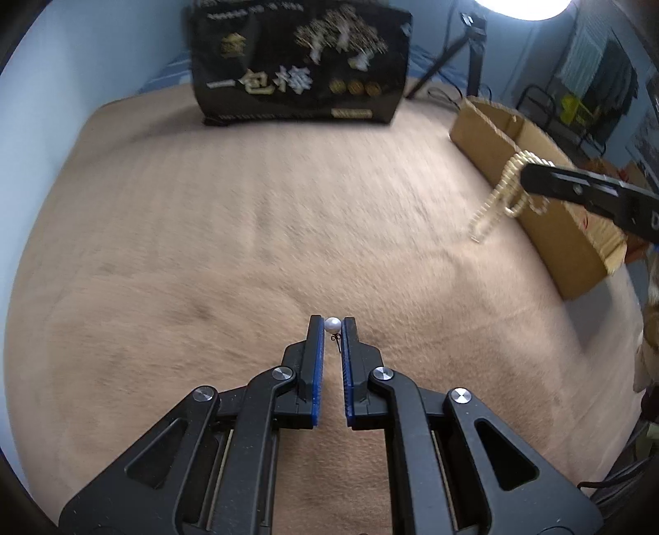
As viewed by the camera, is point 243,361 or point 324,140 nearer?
point 243,361

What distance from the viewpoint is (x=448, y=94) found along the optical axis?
1.298 feet

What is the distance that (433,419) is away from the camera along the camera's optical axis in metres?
0.063

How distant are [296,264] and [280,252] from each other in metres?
0.014

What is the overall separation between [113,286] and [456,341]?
0.797 feet

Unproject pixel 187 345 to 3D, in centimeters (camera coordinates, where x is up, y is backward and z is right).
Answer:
(-5.0, -12.6, -8.4)

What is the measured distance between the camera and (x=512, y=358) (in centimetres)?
14.1

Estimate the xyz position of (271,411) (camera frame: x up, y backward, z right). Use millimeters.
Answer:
(-43, -61, -17)

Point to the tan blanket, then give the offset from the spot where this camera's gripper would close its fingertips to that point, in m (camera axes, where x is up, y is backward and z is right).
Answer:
(206, 247), offset (0.043, -0.030, -0.086)

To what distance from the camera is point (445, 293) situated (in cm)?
16.3

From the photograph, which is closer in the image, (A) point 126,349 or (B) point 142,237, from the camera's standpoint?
(A) point 126,349

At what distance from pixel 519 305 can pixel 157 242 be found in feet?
0.945

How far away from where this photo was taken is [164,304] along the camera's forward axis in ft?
0.445

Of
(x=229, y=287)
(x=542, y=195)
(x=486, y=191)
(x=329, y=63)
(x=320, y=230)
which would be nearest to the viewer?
(x=542, y=195)

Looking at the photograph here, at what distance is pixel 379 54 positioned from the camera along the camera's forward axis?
0.203 metres

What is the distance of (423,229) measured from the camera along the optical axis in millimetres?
190

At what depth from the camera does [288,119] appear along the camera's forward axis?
25.6 cm

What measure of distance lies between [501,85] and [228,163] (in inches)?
90.36
